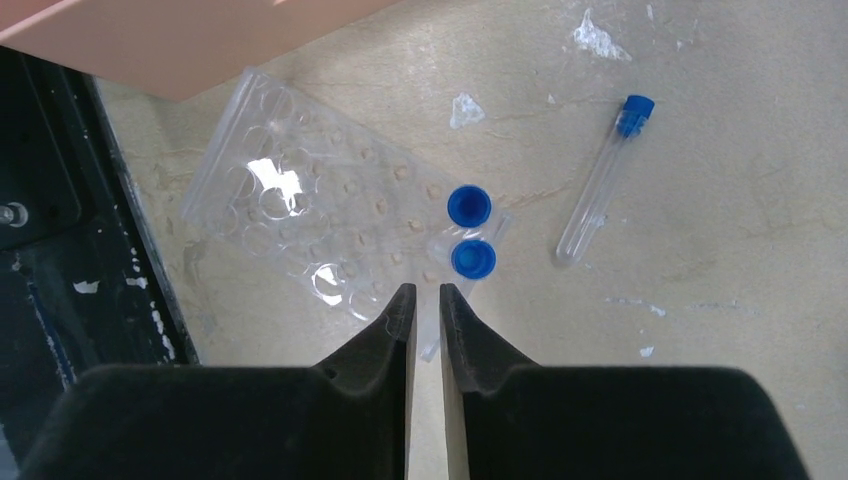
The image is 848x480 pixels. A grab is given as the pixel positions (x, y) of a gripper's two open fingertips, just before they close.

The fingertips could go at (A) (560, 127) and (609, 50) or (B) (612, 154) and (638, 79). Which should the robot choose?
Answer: B

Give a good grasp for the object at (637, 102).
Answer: [[595, 106], [664, 130]]

